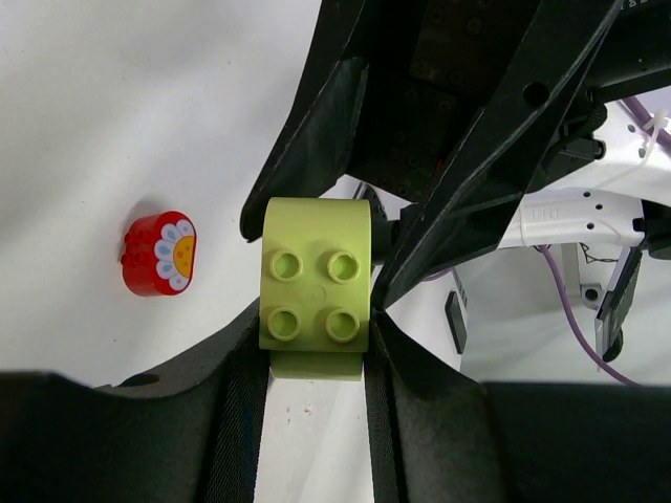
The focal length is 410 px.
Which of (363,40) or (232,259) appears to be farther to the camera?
(232,259)

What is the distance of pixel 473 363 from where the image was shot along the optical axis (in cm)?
136.7

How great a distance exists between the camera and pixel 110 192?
297 mm

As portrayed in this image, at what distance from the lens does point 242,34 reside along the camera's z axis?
1.431 ft

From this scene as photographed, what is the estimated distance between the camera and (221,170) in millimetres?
393

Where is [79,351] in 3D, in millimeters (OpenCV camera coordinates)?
(-169, 65, 269)

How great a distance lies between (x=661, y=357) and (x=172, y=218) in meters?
1.30

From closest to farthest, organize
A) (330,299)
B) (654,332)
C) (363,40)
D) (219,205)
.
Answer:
(330,299)
(363,40)
(219,205)
(654,332)

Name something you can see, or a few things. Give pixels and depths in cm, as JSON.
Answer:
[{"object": "yellow-green lego", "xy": [315, 288], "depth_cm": 11.6}]

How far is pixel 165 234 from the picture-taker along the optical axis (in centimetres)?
29.8

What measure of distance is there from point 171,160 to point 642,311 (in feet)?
3.75

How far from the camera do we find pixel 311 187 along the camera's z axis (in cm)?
15.9

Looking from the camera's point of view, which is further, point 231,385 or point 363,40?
point 363,40

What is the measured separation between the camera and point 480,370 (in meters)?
1.38

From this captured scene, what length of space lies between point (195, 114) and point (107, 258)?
0.515ft

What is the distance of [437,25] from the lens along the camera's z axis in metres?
0.15

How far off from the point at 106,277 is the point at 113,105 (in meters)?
0.13

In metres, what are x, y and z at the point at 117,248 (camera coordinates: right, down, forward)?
(-0.158, -0.004, 0.298)
